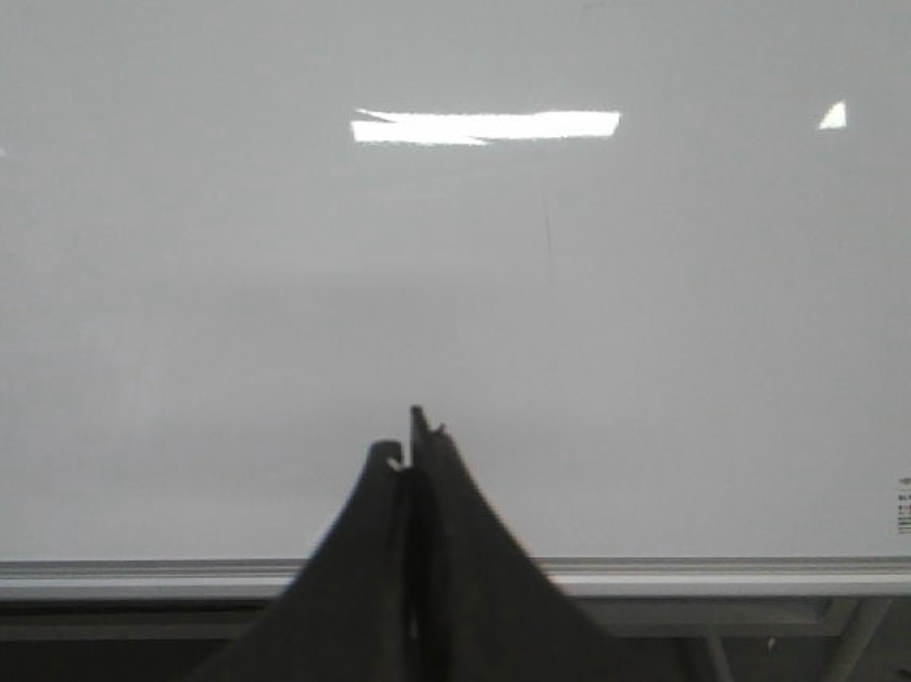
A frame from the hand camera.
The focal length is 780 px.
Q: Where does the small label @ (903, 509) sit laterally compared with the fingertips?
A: For the small label @ (903, 509): 0.225 m right.
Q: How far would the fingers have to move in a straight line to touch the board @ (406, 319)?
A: 0.233 m away.
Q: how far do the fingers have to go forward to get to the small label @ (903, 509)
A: 0.203 m forward.
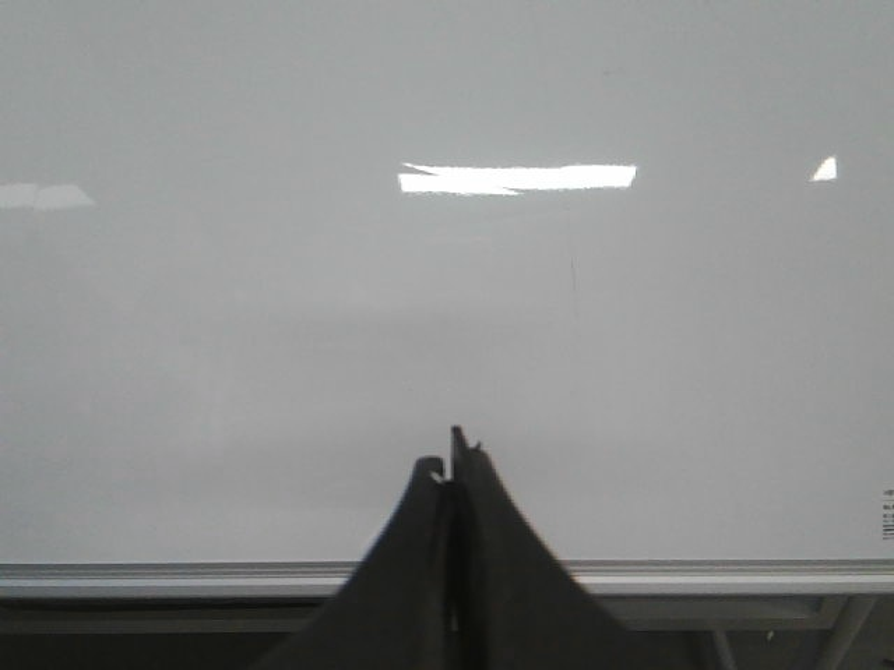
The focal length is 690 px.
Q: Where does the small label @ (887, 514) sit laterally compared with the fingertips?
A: For the small label @ (887, 514): 0.225 m right.
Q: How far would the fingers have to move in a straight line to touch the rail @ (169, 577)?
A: 0.324 m away.
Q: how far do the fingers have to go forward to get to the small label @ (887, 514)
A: 0.203 m forward.
